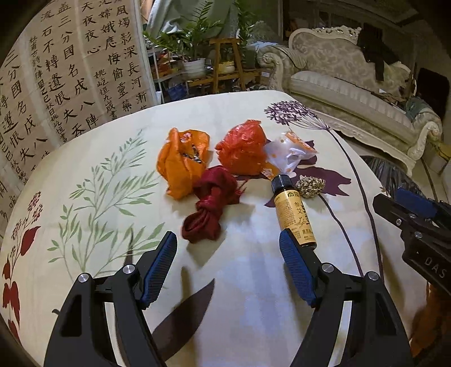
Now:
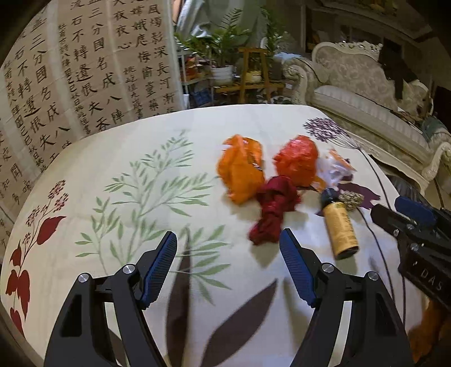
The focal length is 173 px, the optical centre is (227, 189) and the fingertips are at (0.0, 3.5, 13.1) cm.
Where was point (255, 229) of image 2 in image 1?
[183, 227]
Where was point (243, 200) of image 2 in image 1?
[182, 196]
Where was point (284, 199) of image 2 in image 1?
[221, 192]
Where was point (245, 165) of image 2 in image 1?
[177, 159]
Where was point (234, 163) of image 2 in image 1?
[168, 159]
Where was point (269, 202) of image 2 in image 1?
[206, 196]
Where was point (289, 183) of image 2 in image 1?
[225, 174]
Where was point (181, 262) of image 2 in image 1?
[124, 262]
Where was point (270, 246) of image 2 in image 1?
[207, 244]
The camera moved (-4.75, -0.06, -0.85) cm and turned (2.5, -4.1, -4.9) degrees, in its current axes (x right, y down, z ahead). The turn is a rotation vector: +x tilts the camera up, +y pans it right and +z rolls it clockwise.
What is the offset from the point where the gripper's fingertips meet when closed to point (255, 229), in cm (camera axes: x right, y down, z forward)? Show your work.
Match in image 1: (183, 227)
Lens distortion: small
With the camera's turn undone = (183, 227) rotated by (-2.5, 4.1, 4.9) degrees = (192, 231)
Parallax in x = 192 - 255 = -63 px
Pixels from centre = 192 - 227 = -35 px
Depth = (focal length * move right - pixels from centre * move ahead) / parallax = (173 * (-4.75) - (-35) * (-0.85)) / (-63) = (-821.75 - 29.75) / (-63) = -851.5 / (-63) = 13.5 cm
Right of the camera = (x - centre x) * depth / focal length = (255 - 227) * 13.5 / 173 = 2.2 cm
Down from the camera = (y - centre y) * depth / focal length = (229 - 189) * 13.5 / 173 = 3.1 cm
From the fingertips = (right, down, depth) - fingertips = (2.2, 3.1, 13.5) - (0.0, 3.5, 13.1) = (2.2, -0.4, 0.4) cm
Would closing now pinch that exact spot? maybe
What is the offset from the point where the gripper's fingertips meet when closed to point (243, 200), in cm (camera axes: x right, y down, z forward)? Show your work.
Match in image 1: (182, 196)
Lens distortion: small
With the camera's turn undone = (182, 196) rotated by (-2.5, 4.1, 4.9) degrees = (194, 200)
Parallax in x = 194 - 243 = -49 px
Pixels from centre = 194 - 227 = -33 px
Depth = (focal length * move right - pixels from centre * move ahead) / parallax = (173 * (-4.75) - (-33) * (-0.85)) / (-49) = (-821.75 - 28.05) / (-49) = -849.8 / (-49) = 17.3 cm
Right of the camera = (x - centre x) * depth / focal length = (243 - 227) * 17.3 / 173 = 1.6 cm
Down from the camera = (y - centre y) * depth / focal length = (200 - 189) * 17.3 / 173 = 1.1 cm
From the fingertips = (right, down, depth) - fingertips = (1.6, 1.1, 17.3) - (0.0, 3.5, 13.1) = (1.6, -2.4, 4.2) cm
Would closing now pinch that exact spot? no
